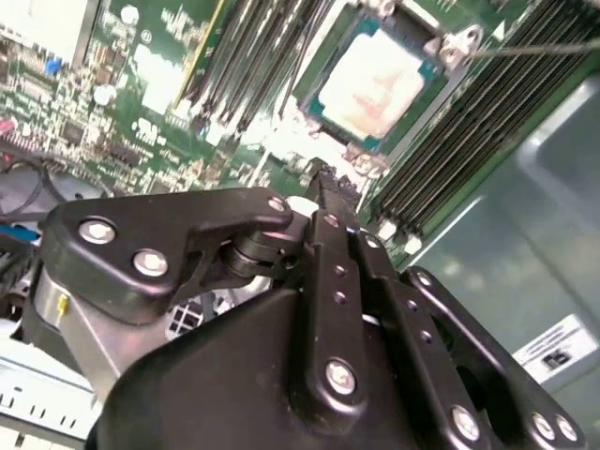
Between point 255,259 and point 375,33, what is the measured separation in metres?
0.131

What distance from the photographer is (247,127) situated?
210 millimetres

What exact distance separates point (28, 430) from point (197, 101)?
238 millimetres

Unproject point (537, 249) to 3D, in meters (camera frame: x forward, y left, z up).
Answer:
(0.169, -0.110, -0.012)

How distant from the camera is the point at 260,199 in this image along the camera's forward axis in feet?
0.365

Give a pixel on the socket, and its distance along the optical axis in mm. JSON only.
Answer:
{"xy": [316, 104], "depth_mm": 198}

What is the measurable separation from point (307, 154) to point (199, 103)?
6.6 centimetres

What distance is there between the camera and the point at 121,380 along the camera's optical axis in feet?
0.181

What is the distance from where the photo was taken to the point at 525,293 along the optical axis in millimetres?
163

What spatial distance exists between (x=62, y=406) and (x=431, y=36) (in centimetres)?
29.8

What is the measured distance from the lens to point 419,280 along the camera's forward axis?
0.116 meters

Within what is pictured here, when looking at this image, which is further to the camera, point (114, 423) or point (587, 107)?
point (587, 107)

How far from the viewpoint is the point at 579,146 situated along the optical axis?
0.178 meters

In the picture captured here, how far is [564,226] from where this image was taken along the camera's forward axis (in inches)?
6.39

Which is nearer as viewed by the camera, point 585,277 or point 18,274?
point 585,277

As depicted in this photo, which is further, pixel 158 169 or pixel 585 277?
pixel 158 169

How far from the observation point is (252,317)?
7.5cm

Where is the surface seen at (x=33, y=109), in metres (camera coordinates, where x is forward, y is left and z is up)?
(0.212, 0.153, 0.066)
